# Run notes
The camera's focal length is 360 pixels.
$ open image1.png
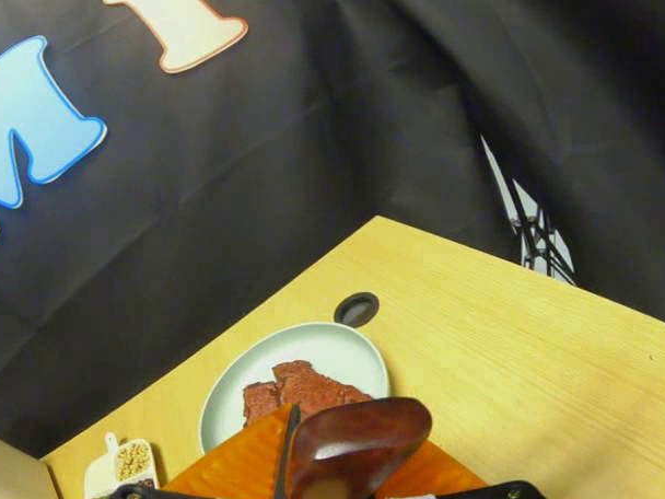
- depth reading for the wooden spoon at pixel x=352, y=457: 6.1 cm.
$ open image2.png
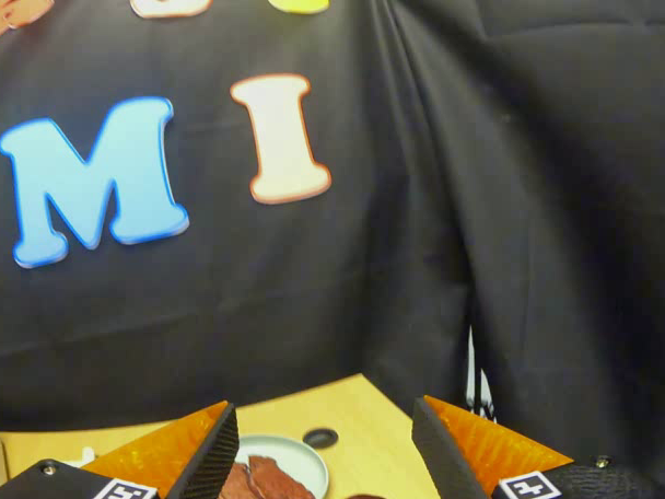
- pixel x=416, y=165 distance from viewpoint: 76.4 cm.
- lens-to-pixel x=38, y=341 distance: 46.1 cm.
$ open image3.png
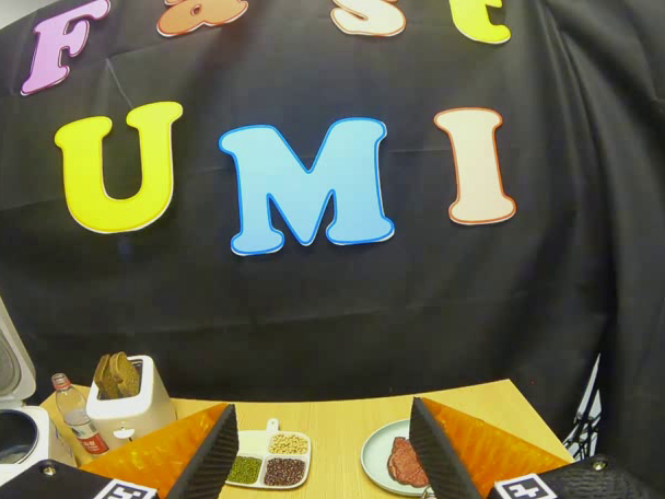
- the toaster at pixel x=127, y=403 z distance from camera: 43.4 cm.
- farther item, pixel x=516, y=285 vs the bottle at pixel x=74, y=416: Pixel x=516, y=285.
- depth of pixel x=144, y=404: 44.3 cm.
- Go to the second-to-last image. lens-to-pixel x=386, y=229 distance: 75.9 cm.
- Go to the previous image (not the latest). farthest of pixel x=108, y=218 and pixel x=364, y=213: Pixel x=364, y=213.
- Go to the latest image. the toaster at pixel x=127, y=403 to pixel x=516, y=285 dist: 85.9 cm.
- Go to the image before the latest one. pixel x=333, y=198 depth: 73.1 cm.
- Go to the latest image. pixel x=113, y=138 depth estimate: 64.2 cm.
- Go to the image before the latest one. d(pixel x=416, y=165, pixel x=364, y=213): 18.1 cm.
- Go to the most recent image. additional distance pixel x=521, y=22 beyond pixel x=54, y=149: 10.3 cm.
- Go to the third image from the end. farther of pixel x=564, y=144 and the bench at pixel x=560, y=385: Pixel x=564, y=144.
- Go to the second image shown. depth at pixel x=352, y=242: 72.4 cm.
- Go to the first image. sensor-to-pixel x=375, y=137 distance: 58.5 cm.
